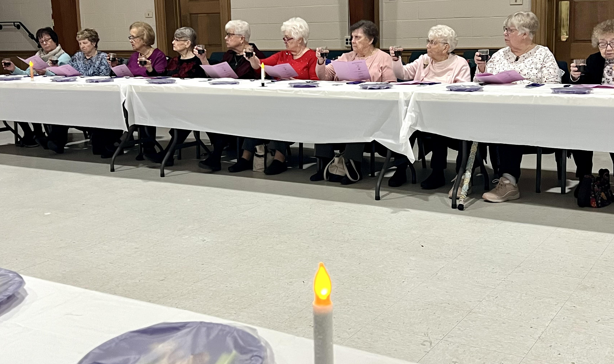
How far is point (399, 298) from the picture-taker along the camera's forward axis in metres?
2.43

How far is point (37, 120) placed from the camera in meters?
4.96

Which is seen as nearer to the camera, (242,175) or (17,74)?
(242,175)

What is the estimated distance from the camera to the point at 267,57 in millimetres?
7026

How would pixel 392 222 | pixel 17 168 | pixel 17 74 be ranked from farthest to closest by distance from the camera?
pixel 17 74 > pixel 17 168 > pixel 392 222

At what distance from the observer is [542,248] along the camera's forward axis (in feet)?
9.60

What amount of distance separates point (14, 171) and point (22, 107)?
0.46 m

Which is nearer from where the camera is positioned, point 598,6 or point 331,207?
point 331,207

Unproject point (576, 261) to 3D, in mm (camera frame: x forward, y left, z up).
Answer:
(2754, -1062, -313)

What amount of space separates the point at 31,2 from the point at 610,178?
25.0 ft

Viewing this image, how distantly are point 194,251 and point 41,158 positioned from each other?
293cm

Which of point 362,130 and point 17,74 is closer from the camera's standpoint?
point 362,130

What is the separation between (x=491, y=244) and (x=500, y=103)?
734mm

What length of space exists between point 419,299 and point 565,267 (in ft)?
2.19

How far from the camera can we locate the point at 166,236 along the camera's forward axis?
3.24 m

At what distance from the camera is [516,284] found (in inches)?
99.5

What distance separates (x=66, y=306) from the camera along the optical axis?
1082mm

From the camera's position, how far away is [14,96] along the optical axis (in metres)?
5.02

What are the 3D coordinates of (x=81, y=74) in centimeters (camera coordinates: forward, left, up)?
(569, 181, 87)

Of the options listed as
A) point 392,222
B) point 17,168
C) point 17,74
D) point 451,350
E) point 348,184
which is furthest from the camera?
point 17,74

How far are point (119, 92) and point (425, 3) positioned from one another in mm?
3292

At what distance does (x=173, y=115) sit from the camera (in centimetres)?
442

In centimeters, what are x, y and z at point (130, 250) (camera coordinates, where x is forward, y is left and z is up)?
(305, 76, -30)
